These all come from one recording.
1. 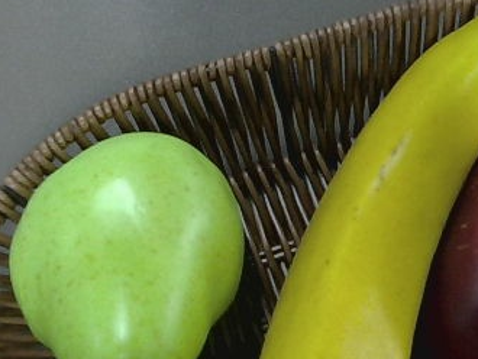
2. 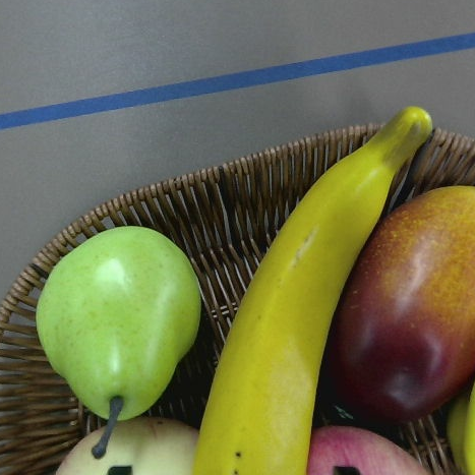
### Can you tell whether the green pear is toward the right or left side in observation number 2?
left

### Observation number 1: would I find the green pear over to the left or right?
left

